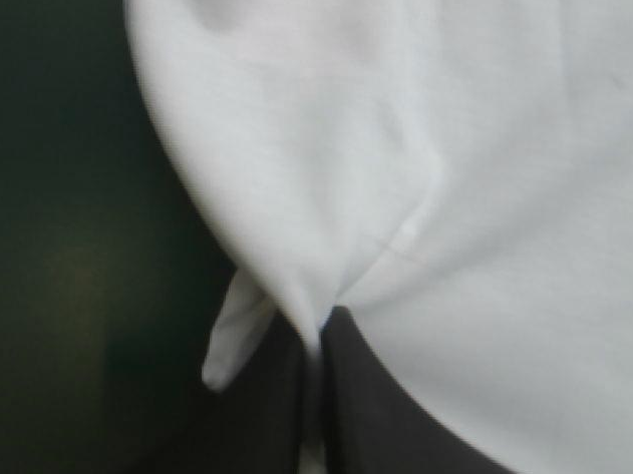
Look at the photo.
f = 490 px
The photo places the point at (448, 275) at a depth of thirteen centimetres.
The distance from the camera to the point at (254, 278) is twelve centimetres.
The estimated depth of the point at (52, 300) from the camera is eleven centimetres.
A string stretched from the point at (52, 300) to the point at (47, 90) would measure five centimetres.
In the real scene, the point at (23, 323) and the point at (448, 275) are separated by ten centimetres, point to point.
